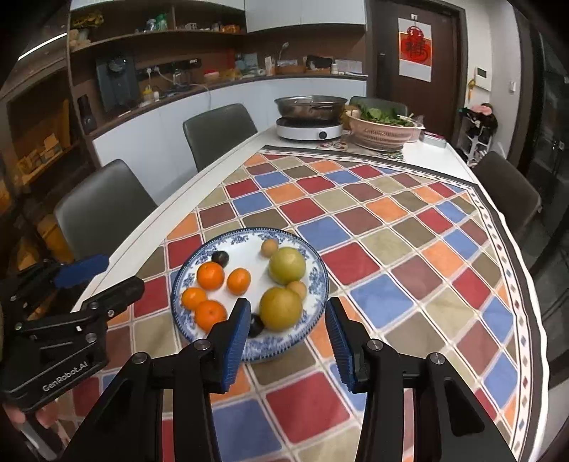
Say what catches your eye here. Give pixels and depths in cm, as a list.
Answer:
- yellow-green fruit (280,308): 22.1 cm
- plate (320,280): 28.6 cm

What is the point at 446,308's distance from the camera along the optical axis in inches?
9.58

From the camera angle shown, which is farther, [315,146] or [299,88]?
[299,88]

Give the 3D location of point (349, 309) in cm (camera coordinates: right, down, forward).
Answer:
(7.8, 8.3, 26.4)

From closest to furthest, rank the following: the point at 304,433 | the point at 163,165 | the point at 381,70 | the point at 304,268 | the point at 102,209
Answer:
the point at 304,433 < the point at 304,268 < the point at 102,209 < the point at 163,165 < the point at 381,70

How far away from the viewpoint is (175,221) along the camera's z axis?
428 mm

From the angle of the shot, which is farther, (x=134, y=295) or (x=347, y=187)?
(x=347, y=187)

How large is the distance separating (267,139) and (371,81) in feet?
4.990

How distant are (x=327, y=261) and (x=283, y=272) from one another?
0.083m

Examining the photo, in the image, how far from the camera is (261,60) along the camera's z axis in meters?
1.605

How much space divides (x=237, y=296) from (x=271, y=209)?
0.672 ft

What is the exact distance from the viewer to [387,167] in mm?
553

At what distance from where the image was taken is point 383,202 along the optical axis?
1.398ft

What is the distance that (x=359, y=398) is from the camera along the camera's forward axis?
7.20 inches

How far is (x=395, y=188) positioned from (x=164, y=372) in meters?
0.535

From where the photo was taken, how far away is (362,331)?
0.084m

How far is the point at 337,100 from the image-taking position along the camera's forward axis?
0.710 m

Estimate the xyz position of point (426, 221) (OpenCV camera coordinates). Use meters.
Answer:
(0.277, -0.046, 0.375)
